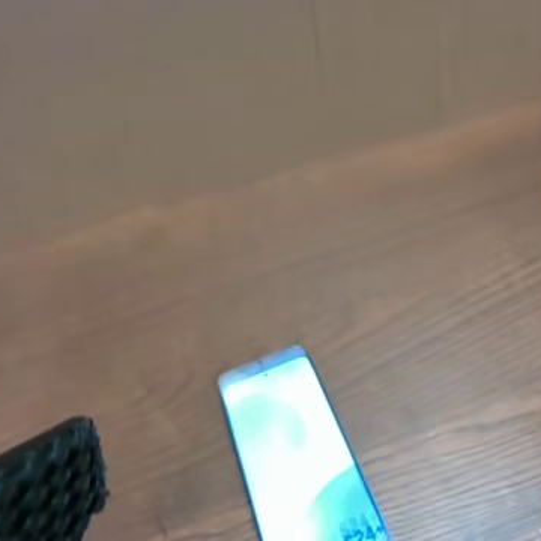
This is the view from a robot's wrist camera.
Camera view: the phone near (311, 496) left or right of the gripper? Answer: Left
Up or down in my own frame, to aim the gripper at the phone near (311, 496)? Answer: Down
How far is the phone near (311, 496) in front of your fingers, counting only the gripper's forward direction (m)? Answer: 0.148m
